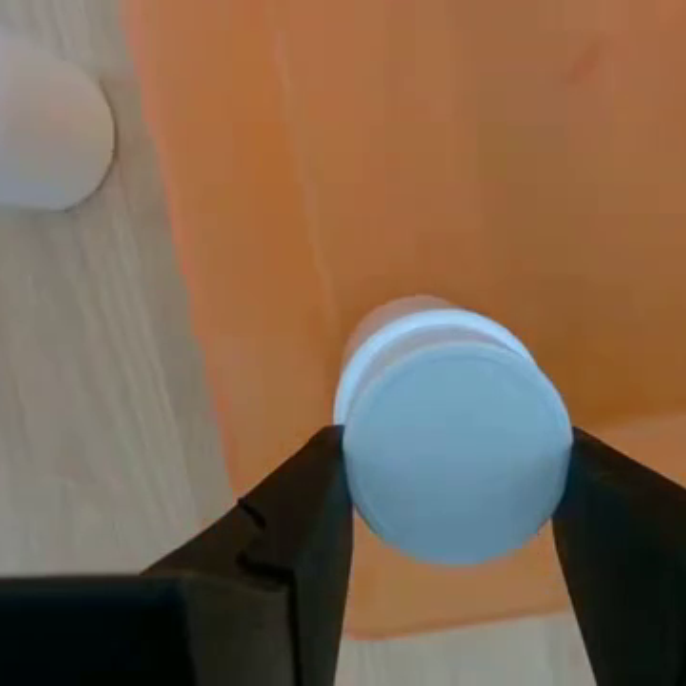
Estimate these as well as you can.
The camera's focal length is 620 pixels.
Question: teleop here, will the round white cap @ x=458, y=425 fit between the pads at 3 inches open? Answer yes or no.
Answer: yes

Question: How far off is the round white cap @ x=458, y=425 from whoever took this picture? Round it.
Answer: I'd estimate 4 inches.

